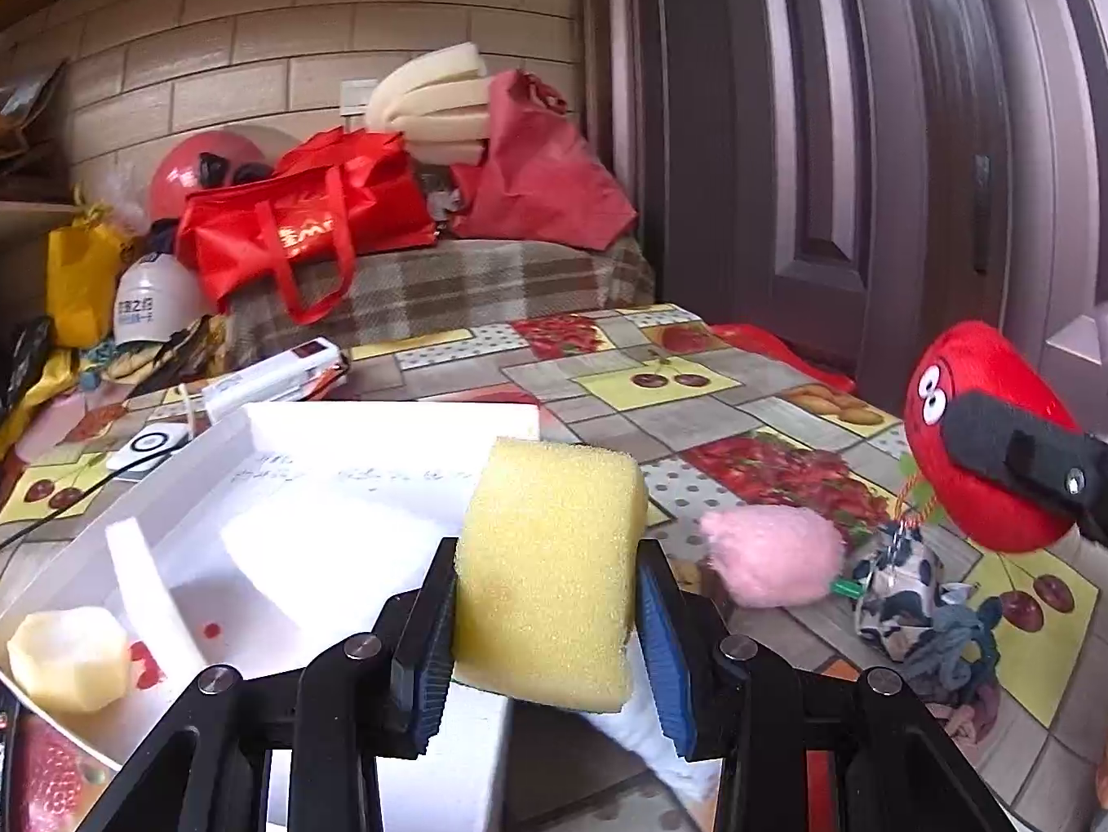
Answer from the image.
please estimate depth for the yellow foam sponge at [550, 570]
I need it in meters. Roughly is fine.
0.10 m
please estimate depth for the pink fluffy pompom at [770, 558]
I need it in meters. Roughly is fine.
0.21 m
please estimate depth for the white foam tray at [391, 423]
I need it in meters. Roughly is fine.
0.37 m
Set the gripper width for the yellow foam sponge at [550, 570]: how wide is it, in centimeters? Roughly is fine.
4 cm
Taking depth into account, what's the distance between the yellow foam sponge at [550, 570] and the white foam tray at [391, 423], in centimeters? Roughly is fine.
29 cm
